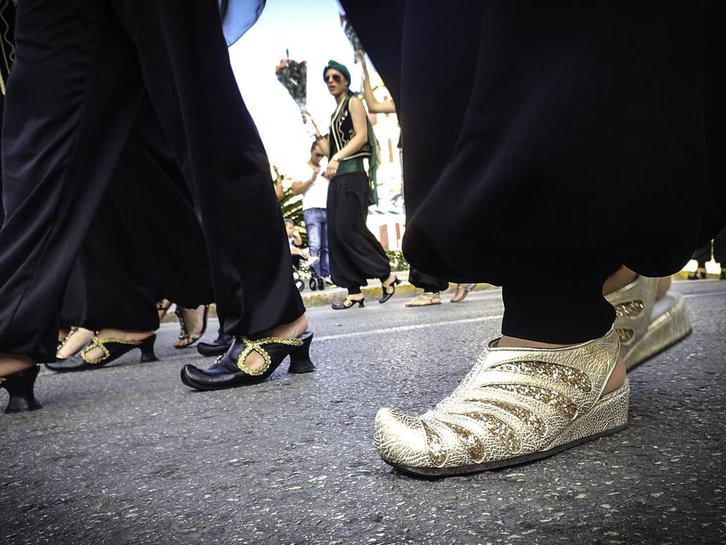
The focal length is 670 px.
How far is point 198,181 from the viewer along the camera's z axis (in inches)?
67.3

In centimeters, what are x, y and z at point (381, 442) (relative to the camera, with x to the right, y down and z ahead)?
(2, 23, 88)

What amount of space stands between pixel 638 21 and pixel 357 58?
4530 millimetres

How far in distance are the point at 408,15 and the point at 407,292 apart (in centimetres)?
779

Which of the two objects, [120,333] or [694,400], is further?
[120,333]

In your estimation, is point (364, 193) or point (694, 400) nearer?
point (694, 400)

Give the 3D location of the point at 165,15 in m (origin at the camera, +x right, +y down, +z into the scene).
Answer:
(-0.50, -0.64, 1.68)

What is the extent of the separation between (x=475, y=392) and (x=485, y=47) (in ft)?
1.54

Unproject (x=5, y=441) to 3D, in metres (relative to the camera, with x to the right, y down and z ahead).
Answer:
(-0.74, 0.35, 1.36)

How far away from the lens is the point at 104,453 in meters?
1.19

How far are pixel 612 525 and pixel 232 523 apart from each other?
420 millimetres

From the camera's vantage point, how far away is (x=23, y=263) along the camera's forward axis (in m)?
1.63

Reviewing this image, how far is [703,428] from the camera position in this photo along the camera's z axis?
1020mm

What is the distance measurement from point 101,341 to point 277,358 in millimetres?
1157

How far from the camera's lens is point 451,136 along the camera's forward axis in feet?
3.13

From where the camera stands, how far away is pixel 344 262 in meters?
6.59

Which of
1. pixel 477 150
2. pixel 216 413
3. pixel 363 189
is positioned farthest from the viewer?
pixel 363 189

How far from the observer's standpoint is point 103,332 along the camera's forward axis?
2685 millimetres

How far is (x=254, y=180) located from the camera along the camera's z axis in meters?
1.79

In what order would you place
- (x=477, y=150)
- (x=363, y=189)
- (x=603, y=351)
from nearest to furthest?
(x=477, y=150), (x=603, y=351), (x=363, y=189)

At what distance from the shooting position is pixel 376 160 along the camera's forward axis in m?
6.76

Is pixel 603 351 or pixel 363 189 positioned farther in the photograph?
pixel 363 189

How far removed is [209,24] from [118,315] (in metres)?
1.35
